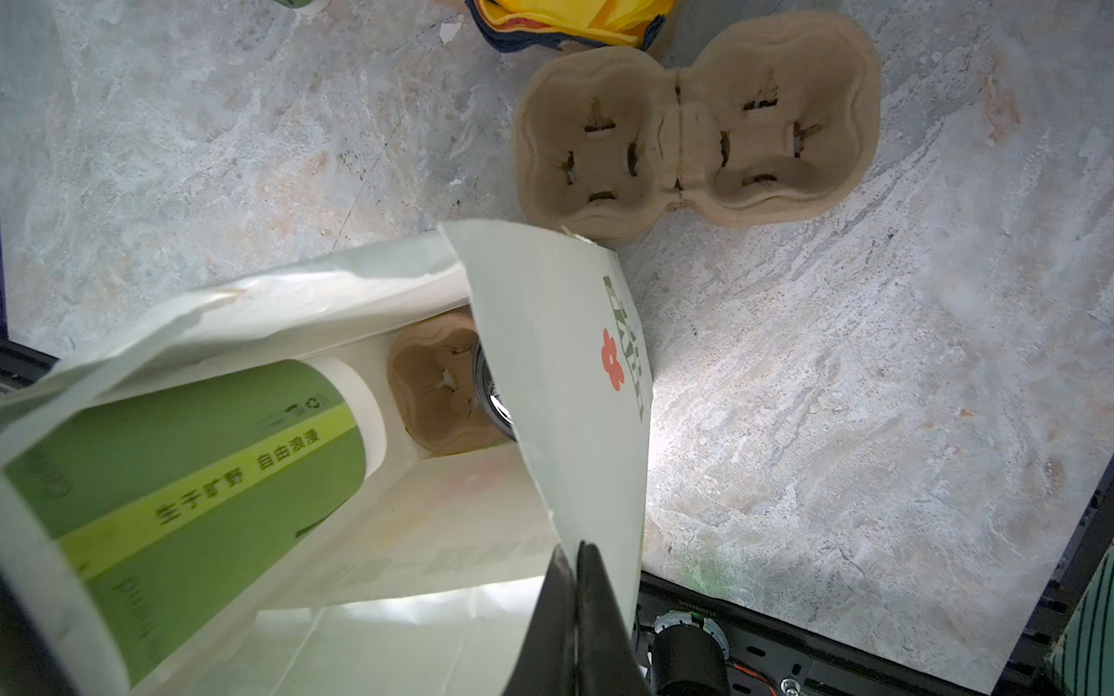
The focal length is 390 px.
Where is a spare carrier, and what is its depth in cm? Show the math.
Pixel: (694, 133)
Endpoints: (513, 149), (880, 106)
Apparent span = √((880 - 513)² + (149 - 106)²) = 370 px
Actual span ≈ 22.6 cm
Distance from the camera = focal length · actual span / apparent span = 390 · 22.6 / 370 = 23.8 cm
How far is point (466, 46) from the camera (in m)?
0.33
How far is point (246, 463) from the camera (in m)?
0.14
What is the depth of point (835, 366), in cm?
31.1
